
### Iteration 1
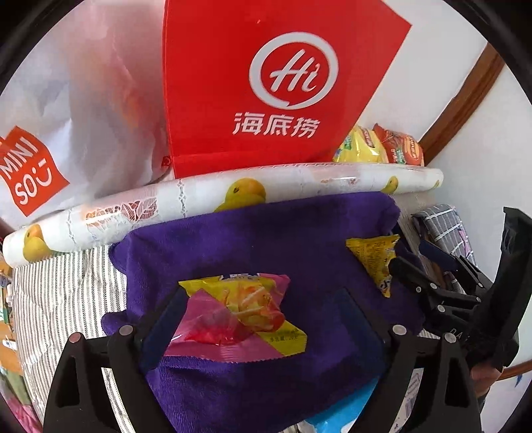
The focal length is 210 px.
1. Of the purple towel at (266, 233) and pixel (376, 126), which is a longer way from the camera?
Pixel (376, 126)

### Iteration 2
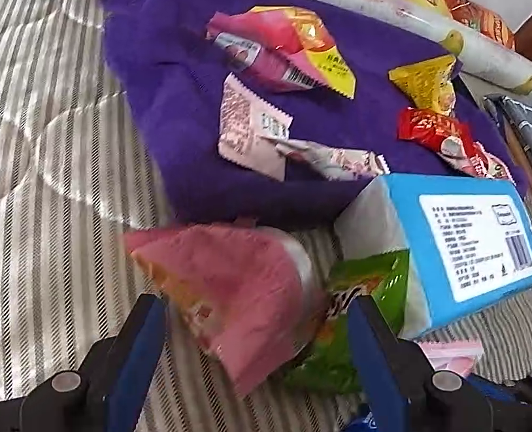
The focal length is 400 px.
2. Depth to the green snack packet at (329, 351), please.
About 17.9 cm
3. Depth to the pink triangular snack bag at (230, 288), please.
About 16.4 cm

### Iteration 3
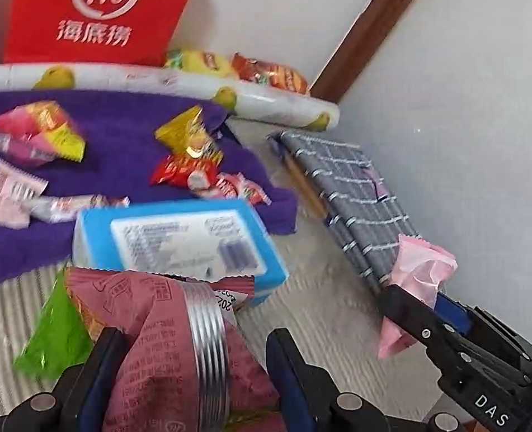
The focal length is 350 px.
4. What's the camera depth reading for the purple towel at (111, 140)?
About 36.2 cm
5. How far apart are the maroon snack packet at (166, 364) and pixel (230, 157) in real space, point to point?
About 37.1 cm

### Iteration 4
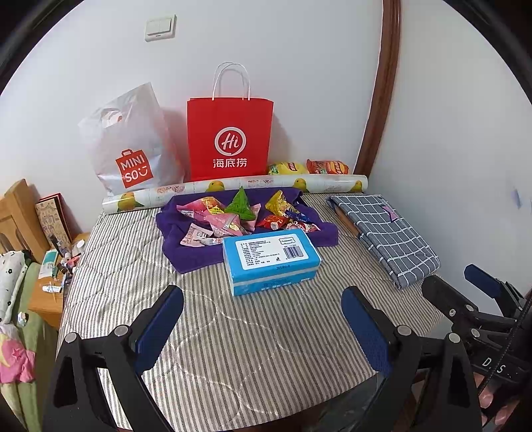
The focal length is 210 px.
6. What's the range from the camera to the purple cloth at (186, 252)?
About 35.0 cm
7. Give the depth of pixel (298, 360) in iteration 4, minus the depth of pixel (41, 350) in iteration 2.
10.1 cm
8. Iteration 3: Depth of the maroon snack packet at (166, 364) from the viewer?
About 8.2 cm
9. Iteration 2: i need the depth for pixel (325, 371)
About 17.9 cm
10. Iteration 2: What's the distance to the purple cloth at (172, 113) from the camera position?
About 20.4 cm
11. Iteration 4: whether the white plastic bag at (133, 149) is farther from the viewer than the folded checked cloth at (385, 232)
No
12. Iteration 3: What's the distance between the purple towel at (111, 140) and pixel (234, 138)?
About 15.9 cm
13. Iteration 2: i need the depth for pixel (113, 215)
About 20.1 cm
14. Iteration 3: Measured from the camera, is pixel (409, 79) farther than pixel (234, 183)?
Yes
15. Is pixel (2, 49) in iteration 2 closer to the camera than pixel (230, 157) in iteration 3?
Yes
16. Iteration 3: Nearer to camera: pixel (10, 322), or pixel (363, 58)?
Pixel (10, 322)
